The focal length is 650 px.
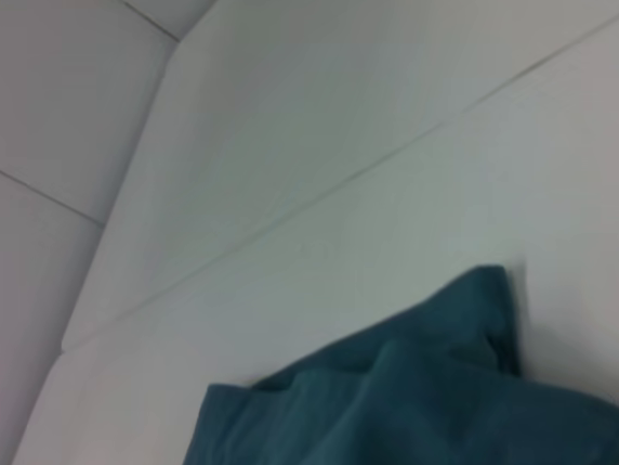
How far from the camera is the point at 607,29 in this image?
325 mm

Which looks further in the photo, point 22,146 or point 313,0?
point 22,146

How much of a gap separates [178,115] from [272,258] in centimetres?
49.6

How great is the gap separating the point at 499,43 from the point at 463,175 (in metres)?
0.092

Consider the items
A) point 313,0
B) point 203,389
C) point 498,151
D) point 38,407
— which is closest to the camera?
point 498,151

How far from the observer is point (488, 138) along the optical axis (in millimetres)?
357

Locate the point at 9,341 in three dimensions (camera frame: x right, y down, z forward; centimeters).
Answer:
(-38.8, 14.2, 85.7)

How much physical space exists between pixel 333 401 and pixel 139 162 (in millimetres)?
759

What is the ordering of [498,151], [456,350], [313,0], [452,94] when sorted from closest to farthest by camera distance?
[456,350] → [498,151] → [452,94] → [313,0]

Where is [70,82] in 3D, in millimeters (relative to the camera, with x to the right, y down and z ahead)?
(-365, -229, 1014)

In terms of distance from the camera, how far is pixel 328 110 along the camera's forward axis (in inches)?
21.13

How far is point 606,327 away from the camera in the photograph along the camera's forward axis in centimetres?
24.8

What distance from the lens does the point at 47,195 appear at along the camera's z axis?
3.088ft

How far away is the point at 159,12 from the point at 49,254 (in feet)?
1.509

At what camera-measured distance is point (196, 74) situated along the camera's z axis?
95.2 cm

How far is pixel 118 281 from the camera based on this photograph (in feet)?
2.568

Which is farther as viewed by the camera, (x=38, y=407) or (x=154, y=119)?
(x=154, y=119)

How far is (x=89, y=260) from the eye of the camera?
95.3 centimetres

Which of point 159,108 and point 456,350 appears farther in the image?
point 159,108

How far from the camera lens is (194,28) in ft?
3.649

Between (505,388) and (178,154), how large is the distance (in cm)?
66.9

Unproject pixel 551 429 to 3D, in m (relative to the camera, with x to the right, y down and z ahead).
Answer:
(0.076, 0.062, 0.207)

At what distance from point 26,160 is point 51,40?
0.206 m
